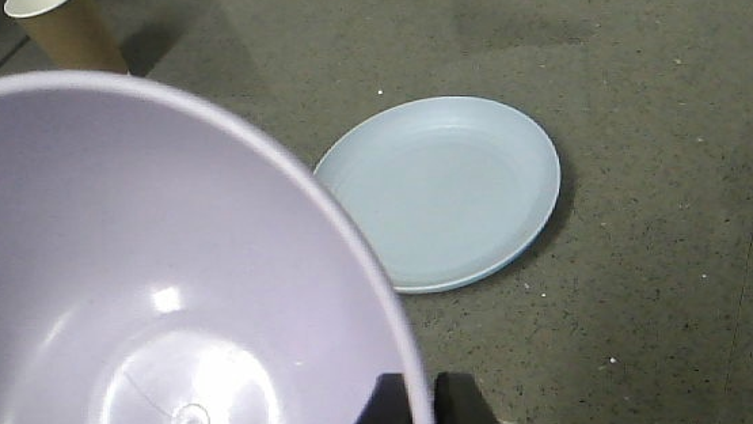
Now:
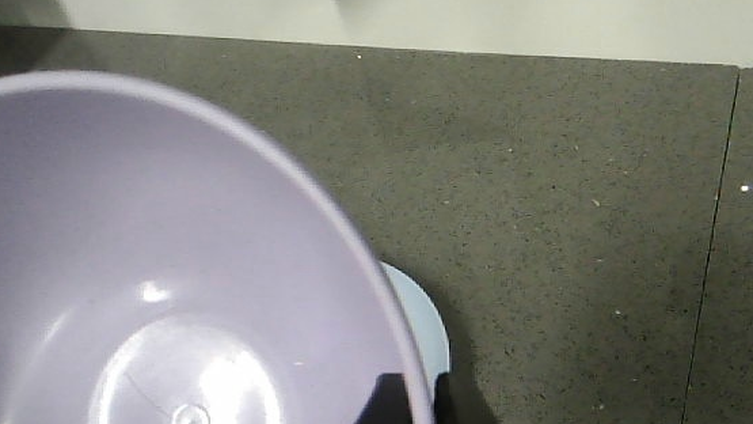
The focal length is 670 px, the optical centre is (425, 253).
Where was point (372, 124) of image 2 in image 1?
[469, 10]
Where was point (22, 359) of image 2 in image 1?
moved
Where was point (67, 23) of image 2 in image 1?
out of view
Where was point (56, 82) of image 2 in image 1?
moved
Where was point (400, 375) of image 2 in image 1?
on the gripper
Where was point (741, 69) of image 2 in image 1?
out of view
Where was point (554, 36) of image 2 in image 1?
out of view
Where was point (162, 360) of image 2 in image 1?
moved
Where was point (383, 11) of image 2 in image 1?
out of view
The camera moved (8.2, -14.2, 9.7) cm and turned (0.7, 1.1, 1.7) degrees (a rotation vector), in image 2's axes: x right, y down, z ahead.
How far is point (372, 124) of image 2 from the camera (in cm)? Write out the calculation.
Same point in image 1: (469, 10)
Lens distortion: small
Without the rotation = (469, 10) rotated by (-0.7, -1.1, -1.7) degrees = (449, 18)
Shift in y = 18 - 124 = -106 px
Pixels from centre = 18 - 253 = -235 px
Depth = (focal length × move down - pixels from centre × move ahead) / shift = (670 × (-14.2) - (-235) × 9.7) / (-106) = (-9514 - (-2279.5)) / (-106) = -7234.5 / (-106) = 68.2 cm
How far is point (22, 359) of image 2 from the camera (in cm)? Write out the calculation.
Same point in image 1: it moved, so can't triangulate
Estimated depth ≈ 16.2 cm
